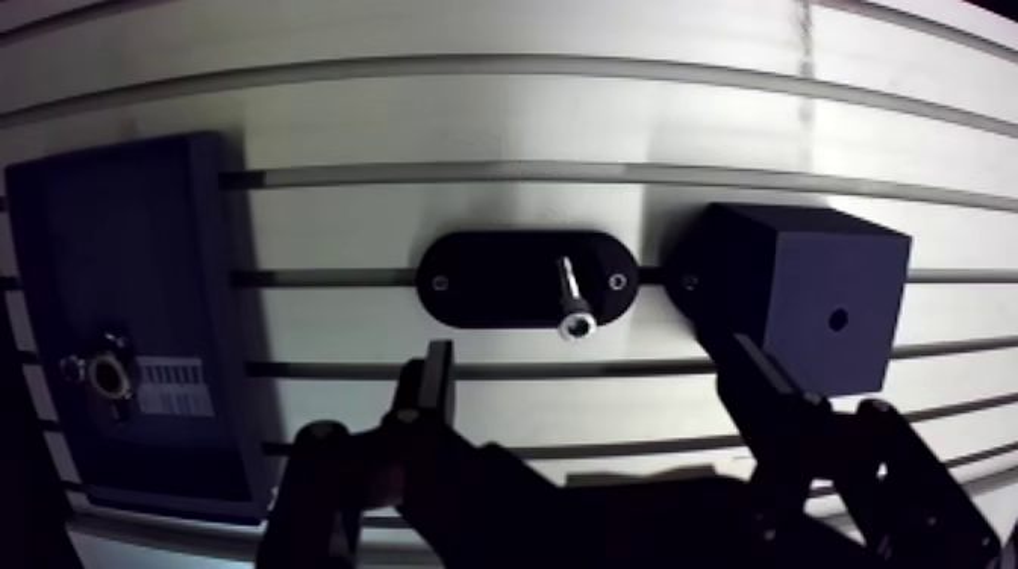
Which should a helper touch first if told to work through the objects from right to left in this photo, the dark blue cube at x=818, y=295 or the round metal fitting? the dark blue cube
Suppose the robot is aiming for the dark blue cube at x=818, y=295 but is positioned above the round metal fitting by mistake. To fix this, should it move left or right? right
